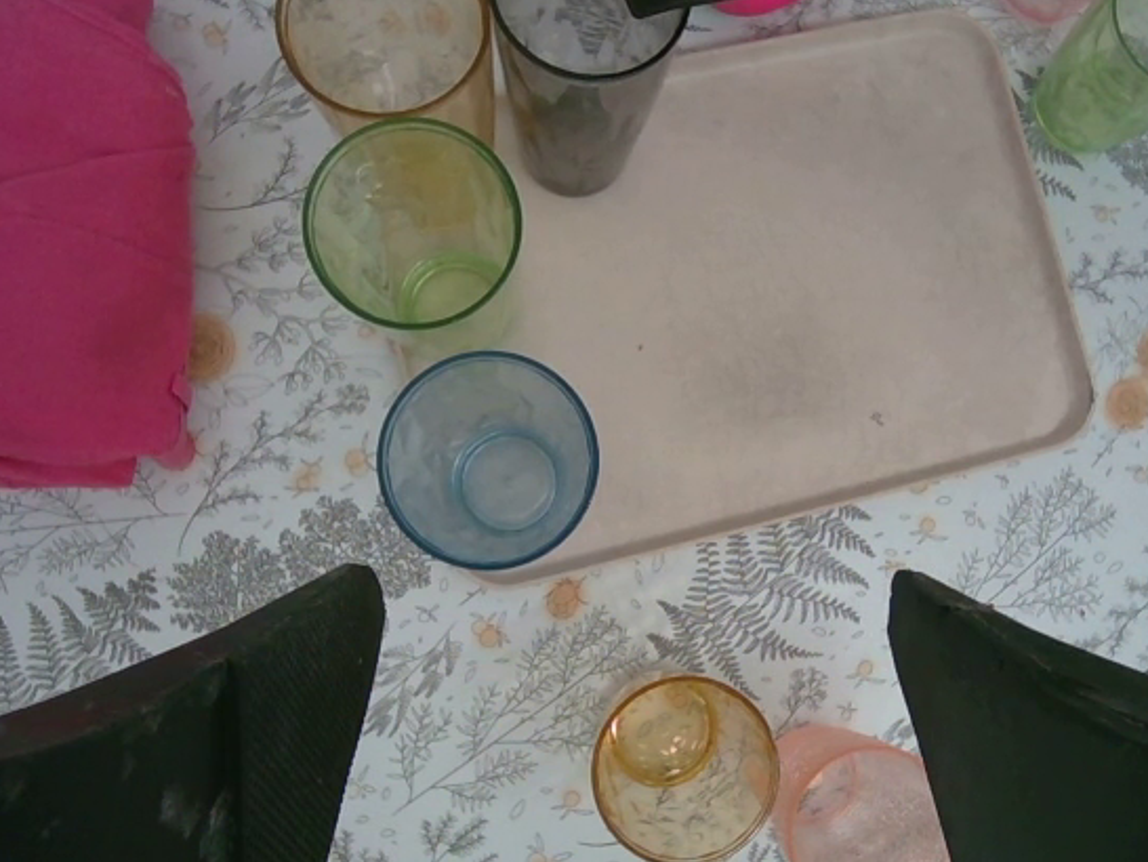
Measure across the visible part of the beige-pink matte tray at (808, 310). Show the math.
Real size: about 33.0 cm
Opposite edges: (506, 344), (1044, 207)
Apparent size = sqrt((1044 - 506)^2 + (344 - 207)^2) = 555 px
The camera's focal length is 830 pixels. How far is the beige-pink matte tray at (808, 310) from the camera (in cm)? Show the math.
Depth = focal length * real size / apparent size = 830 * 33.0 / 555 = 49.4 cm
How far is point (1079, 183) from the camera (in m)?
0.496
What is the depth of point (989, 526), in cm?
47.5
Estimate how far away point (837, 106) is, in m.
0.483
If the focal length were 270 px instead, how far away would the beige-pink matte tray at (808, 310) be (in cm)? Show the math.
Depth = focal length * real size / apparent size = 270 * 33.0 / 555 = 16.1 cm
